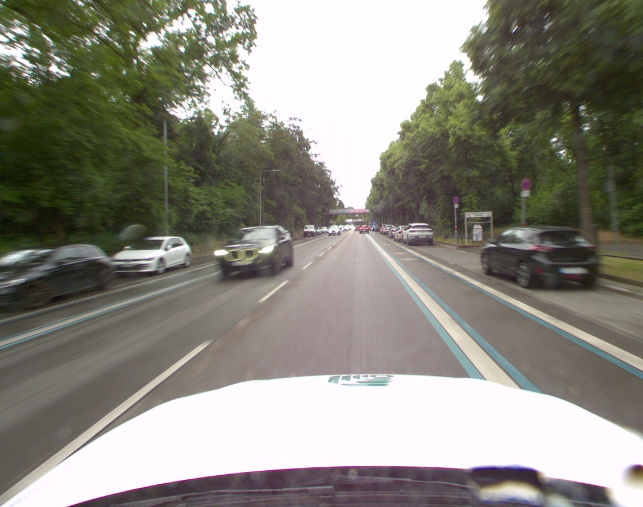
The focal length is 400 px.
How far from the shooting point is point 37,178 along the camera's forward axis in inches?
644

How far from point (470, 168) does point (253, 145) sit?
26595 millimetres

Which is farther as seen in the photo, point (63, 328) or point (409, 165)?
point (409, 165)

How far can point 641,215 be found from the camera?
61.0 feet

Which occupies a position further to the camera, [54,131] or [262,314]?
[54,131]

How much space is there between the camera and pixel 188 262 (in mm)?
19164

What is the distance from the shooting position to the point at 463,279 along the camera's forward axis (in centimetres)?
1060

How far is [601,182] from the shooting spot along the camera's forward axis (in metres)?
21.9

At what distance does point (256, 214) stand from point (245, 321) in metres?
39.9

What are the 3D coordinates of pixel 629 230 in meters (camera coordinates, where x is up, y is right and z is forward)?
(1.13, 15.99, 19.38)

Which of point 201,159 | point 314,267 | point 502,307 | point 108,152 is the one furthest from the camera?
point 201,159

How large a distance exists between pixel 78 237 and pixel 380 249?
15.6 meters

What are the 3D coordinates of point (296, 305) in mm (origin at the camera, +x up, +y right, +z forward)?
(-978, -450, 7914)

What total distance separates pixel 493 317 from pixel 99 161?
1862 cm

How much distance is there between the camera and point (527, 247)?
909cm

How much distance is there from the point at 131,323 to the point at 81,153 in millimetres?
12430

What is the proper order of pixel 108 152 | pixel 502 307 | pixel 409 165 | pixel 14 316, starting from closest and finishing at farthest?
pixel 502 307 → pixel 14 316 → pixel 108 152 → pixel 409 165

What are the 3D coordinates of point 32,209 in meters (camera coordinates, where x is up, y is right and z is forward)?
(1.72, -10.88, 16.17)

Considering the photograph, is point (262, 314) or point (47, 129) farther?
point (47, 129)

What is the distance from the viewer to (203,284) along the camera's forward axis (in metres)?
12.1

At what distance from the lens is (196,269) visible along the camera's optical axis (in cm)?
1776

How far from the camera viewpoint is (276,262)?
13533mm

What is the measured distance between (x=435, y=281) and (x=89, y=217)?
16.9 meters
